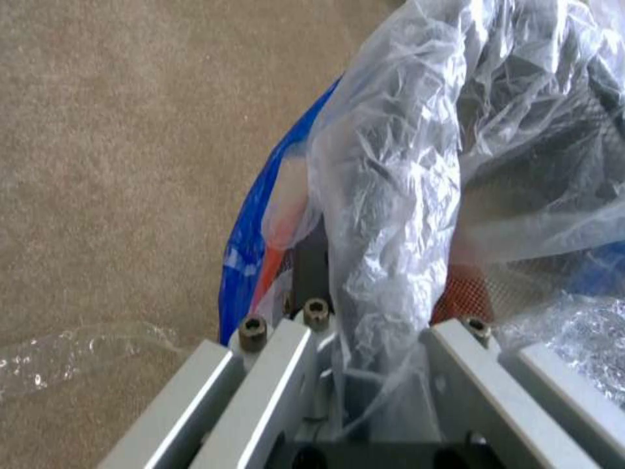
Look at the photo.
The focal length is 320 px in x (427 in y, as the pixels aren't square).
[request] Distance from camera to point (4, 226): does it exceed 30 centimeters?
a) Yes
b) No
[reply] a) Yes
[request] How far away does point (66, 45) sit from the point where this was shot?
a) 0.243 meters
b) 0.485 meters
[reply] b) 0.485 meters
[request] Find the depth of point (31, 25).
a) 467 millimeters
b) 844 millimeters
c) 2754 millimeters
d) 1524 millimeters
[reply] a) 467 millimeters
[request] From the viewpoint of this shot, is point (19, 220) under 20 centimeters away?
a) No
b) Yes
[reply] a) No
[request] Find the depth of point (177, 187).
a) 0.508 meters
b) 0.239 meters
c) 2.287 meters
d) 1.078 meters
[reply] a) 0.508 meters
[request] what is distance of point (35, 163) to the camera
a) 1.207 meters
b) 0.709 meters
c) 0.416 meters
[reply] c) 0.416 meters
